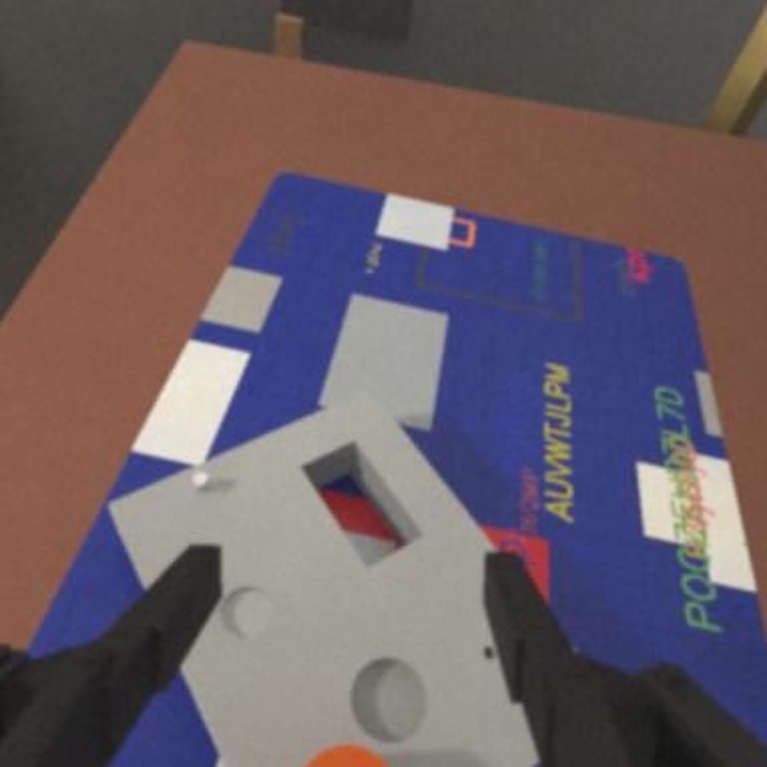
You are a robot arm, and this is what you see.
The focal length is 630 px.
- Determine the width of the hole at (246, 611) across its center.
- 1.9 centimeters
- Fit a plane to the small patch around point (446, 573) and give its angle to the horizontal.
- 0°
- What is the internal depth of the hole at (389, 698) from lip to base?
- 0.6 centimeters
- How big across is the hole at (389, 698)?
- 2.8 centimeters
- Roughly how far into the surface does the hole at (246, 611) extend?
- 0.3 centimeters
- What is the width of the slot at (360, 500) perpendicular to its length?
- 2.9 centimeters
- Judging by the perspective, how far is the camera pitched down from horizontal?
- 50°
